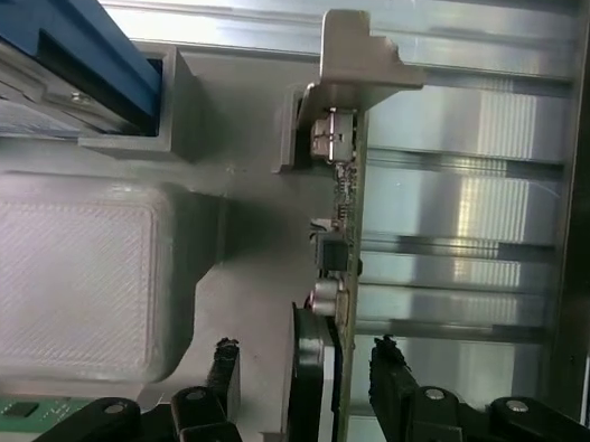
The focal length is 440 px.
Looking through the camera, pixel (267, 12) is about 20 centimetres away.
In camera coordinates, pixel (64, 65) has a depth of 9 centimetres.
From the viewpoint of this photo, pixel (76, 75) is 10 centimetres away.
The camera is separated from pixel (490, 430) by 10 centimetres.
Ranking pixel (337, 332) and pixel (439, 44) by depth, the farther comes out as pixel (439, 44).
